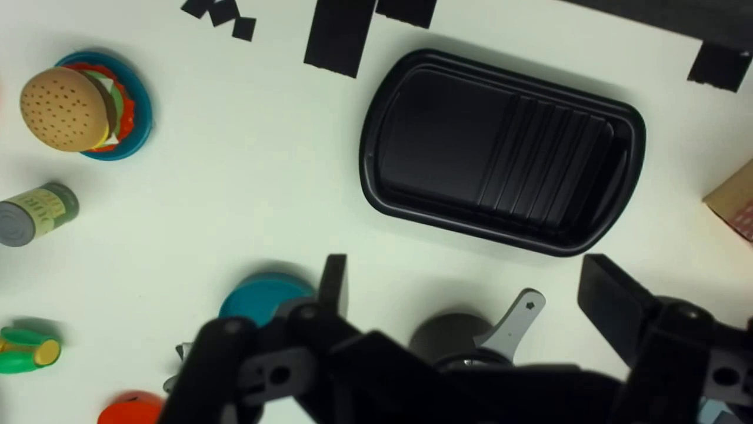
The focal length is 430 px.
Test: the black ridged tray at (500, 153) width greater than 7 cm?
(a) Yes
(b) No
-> a
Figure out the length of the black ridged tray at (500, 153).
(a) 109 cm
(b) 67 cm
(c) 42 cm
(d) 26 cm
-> d
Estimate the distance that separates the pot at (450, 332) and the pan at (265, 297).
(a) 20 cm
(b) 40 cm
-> a
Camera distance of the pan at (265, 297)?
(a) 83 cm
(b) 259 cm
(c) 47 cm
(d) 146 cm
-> c
